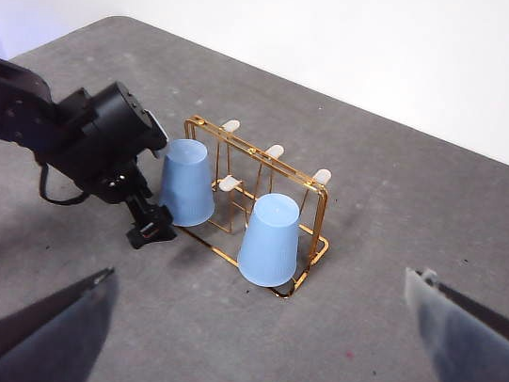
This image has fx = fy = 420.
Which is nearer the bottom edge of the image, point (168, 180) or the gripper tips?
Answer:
The gripper tips.
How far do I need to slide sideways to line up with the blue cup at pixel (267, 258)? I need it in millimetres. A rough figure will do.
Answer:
4 millimeters to the left.
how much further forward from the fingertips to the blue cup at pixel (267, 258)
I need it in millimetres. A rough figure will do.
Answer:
Roughly 349 millimeters.
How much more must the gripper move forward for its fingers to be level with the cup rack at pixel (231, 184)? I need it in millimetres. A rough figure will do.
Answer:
Roughly 411 millimeters.
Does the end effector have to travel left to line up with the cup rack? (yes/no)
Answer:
Yes.
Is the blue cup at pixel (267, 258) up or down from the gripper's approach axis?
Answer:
Down.
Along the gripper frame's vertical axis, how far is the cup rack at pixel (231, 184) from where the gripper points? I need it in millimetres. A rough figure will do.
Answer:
113 millimeters down.
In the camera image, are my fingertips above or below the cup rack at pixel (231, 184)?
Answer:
Below.
